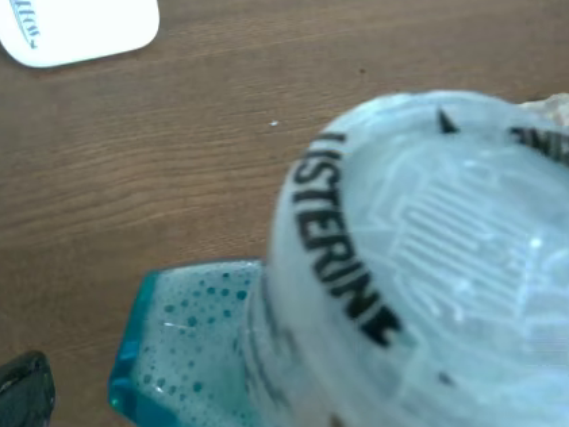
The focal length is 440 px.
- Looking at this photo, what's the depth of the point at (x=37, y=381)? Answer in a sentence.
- The camera sees the point at (x=37, y=381) at a depth of 8.6cm.
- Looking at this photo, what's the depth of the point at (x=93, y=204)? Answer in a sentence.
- The camera sees the point at (x=93, y=204) at a depth of 21.9cm.
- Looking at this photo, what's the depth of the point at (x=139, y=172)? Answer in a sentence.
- The camera sees the point at (x=139, y=172) at a depth of 23.1cm.
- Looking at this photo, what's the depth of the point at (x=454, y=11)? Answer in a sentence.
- The camera sees the point at (x=454, y=11) at a depth of 32.5cm.
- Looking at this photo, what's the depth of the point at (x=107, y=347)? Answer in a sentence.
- The camera sees the point at (x=107, y=347) at a depth of 18.7cm.
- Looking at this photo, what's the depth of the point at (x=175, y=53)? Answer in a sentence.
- The camera sees the point at (x=175, y=53) at a depth of 27.5cm.
